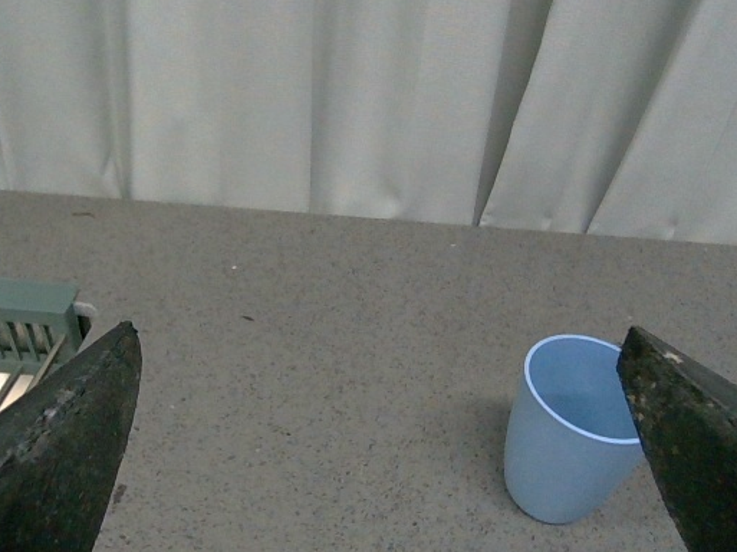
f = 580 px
Identify whether the cup at column 573, row 446 is left or right of the gripper in the image. Reply in plain English.
Answer:
Right, judging by the image.
Project the fingertip-to-cup at column 573, row 446 vector onto the approach axis: how long is it? Reply in plain English.
Answer:
5.1in.
In the image, to point at the cup at column 573, row 446, up or down for the end effector? Reply in plain English.
Answer:
Down, as the camera sees it.
